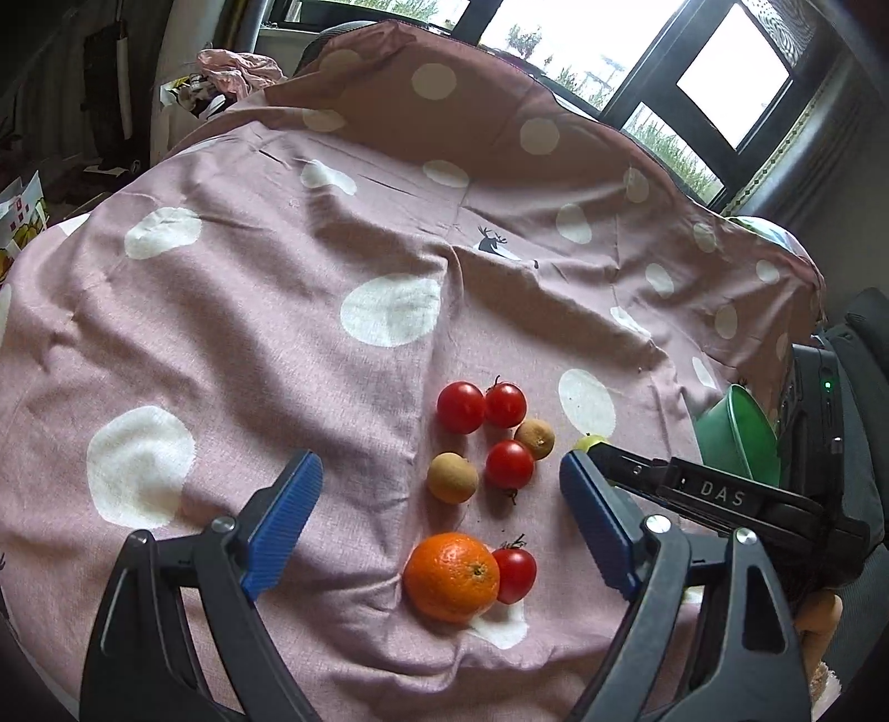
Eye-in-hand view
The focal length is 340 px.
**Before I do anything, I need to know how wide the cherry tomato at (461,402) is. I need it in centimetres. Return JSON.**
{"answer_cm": 3}

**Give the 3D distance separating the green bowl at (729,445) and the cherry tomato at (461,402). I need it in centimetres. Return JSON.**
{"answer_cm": 25}

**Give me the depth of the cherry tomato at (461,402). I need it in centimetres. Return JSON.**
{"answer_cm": 19}

